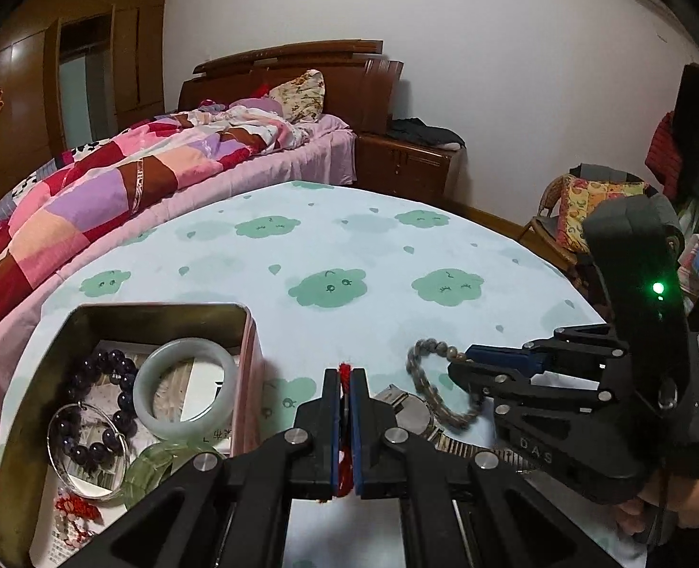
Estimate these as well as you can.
**Say how far the point at <375, 466> is from the point at <569, 208>.
A) 118.0 cm
B) 77.0 cm**
A) 118.0 cm

**Which is nearest the camera out of the point at <358, 180> and the point at <569, 208>?
A) the point at <358, 180>
B) the point at <569, 208>**
B) the point at <569, 208>

**Estimate how far from the lens the point at <220, 163> is.
A) 190.2 cm
B) 814.7 cm
C) 91.9 cm
D) 393.7 cm**
C) 91.9 cm

**Let me know the depth of the point at <140, 474>.
A) 5.5 cm
B) 9.7 cm**
B) 9.7 cm

**From where the camera sits, does the point at <346, 132> lie nearer than the point at <375, 466>?
A) No
B) Yes**
A) No

**What distance is the point at <562, 221> from the camera at?
A) 86.5 cm
B) 49.1 cm**
A) 86.5 cm

